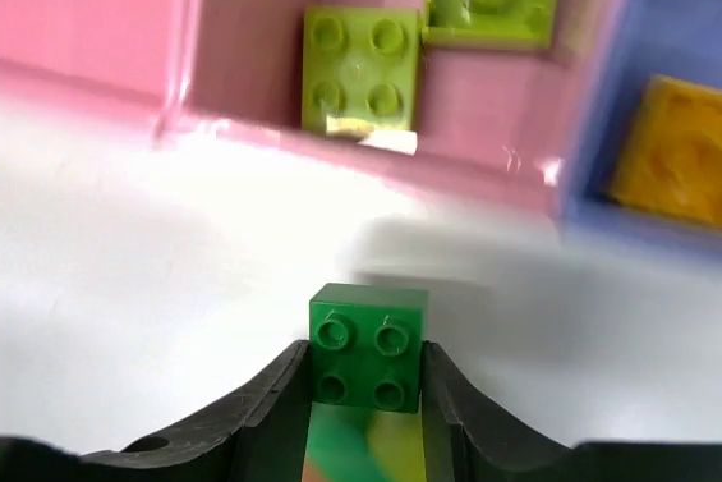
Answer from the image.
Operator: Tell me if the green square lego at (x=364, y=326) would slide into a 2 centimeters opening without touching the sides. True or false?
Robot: False
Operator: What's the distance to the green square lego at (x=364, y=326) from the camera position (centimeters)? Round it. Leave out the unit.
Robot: 14
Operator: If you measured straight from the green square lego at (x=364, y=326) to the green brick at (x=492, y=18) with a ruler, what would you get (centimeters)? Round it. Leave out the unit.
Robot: 9
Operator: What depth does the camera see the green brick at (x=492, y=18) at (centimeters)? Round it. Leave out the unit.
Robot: 14
